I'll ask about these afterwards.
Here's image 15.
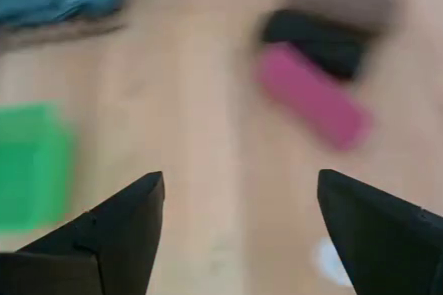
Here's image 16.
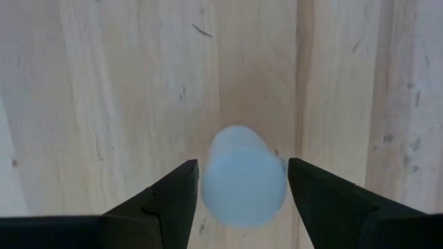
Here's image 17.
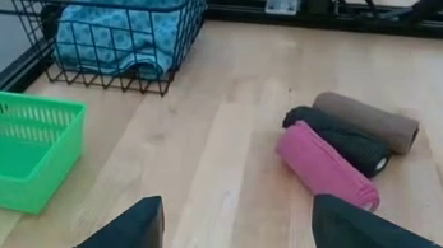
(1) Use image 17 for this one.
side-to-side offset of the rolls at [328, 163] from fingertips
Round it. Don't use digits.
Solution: Four inches to the right.
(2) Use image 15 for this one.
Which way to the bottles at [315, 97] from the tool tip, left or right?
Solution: Right.
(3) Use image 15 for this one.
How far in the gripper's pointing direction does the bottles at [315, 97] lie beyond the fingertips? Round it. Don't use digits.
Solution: Six inches.
